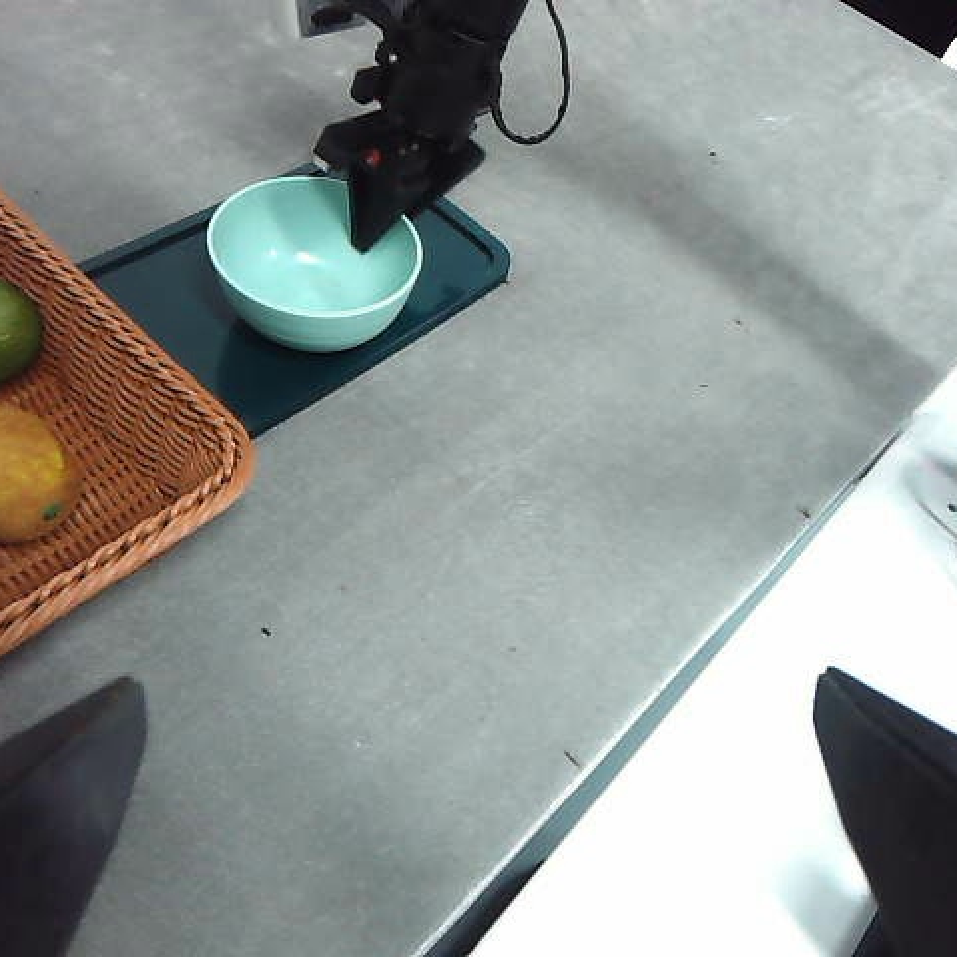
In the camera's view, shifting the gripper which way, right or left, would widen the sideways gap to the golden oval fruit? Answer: right
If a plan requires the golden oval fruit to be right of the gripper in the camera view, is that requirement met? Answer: no
